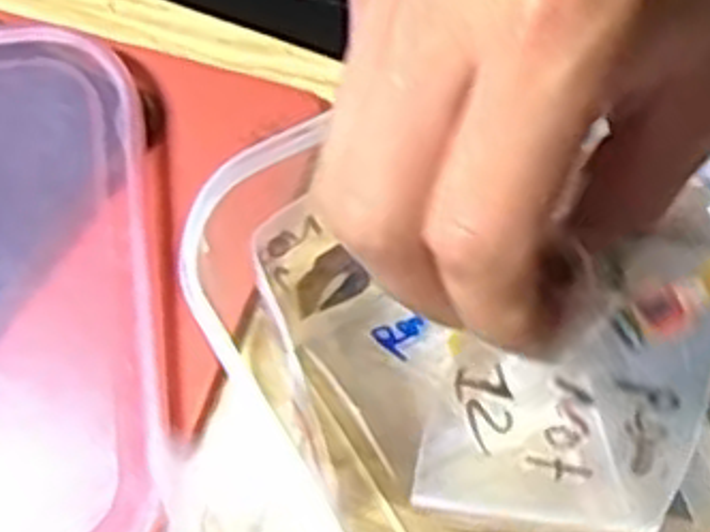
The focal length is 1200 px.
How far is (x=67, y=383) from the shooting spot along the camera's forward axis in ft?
1.060

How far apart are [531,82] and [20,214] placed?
175 mm

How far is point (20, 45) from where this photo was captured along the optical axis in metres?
0.361

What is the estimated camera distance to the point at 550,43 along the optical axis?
21.7 cm

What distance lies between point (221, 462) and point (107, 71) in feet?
0.400

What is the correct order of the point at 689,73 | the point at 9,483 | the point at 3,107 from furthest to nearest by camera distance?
the point at 3,107
the point at 9,483
the point at 689,73

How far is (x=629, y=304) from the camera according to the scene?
0.260 meters

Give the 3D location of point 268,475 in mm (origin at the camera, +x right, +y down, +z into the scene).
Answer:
(-24, 58, 331)

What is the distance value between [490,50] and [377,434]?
0.458 ft

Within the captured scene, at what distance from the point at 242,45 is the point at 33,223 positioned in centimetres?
9.9

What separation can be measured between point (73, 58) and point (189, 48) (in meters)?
0.045

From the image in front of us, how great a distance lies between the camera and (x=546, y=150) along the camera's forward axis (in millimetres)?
222

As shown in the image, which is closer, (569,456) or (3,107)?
(569,456)

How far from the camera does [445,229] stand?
23.1cm

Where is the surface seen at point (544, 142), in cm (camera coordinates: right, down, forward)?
(3.5, -2.3, 22.1)

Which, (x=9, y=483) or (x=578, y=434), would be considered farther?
(x=9, y=483)

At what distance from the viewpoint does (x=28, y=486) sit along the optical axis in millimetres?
309

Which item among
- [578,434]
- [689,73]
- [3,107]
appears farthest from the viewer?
[3,107]

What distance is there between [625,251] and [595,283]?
0.40 inches

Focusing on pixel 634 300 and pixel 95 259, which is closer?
pixel 634 300

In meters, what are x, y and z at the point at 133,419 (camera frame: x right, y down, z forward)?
(-0.060, 0.042, 0.321)

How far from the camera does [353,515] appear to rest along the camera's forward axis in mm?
323

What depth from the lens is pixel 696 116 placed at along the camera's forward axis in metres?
0.255
